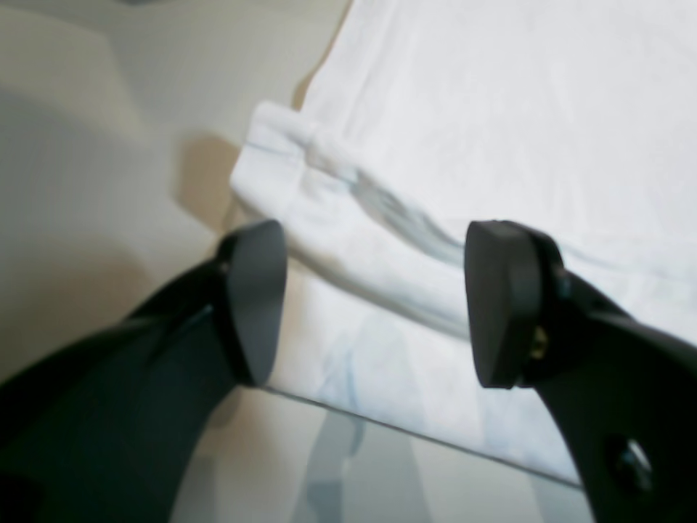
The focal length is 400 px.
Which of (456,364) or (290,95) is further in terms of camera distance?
(290,95)

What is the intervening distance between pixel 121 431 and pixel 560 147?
0.675 feet

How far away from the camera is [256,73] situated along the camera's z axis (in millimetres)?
233

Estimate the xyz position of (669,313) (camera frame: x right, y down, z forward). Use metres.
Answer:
(0.135, 0.022, 0.153)

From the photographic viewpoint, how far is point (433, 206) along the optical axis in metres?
0.186

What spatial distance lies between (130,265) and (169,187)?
0.044 m

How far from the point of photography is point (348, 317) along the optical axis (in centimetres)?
17.4

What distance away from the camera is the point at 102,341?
0.066 meters

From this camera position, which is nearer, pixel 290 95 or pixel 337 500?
pixel 337 500

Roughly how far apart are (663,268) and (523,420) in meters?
0.092

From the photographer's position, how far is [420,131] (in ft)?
0.662

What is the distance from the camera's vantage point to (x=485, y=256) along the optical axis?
92mm

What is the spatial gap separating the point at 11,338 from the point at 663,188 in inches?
12.28

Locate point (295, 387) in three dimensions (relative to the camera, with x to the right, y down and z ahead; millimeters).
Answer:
(-22, 53, 167)

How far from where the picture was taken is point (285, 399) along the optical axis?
16.6 centimetres

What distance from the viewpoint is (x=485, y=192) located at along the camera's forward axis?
185 mm

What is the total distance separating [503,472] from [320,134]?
0.177m

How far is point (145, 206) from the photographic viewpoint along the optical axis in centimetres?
21.0

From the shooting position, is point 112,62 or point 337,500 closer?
point 337,500

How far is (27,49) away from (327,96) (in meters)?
0.208

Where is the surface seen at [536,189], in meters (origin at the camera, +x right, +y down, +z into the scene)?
(0.090, -0.035, 0.182)
